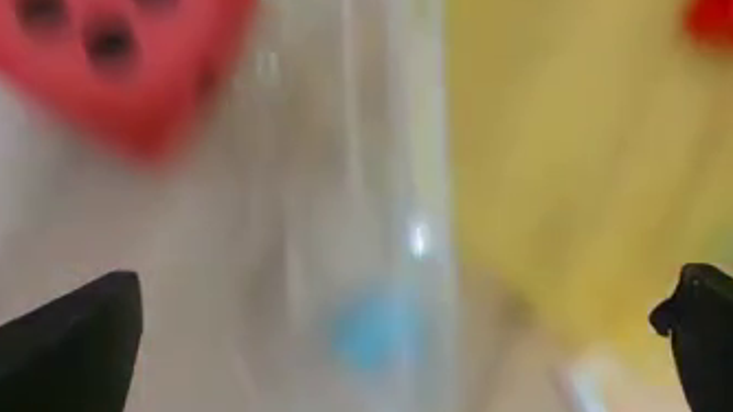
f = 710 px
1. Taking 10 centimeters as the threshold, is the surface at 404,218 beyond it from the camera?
Yes
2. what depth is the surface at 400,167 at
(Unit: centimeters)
31.1 centimeters
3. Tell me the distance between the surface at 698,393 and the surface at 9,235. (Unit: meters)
0.264 meters
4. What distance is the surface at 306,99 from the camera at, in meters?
0.303 meters
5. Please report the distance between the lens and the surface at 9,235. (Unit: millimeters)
282 millimeters
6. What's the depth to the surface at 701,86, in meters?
0.344 meters
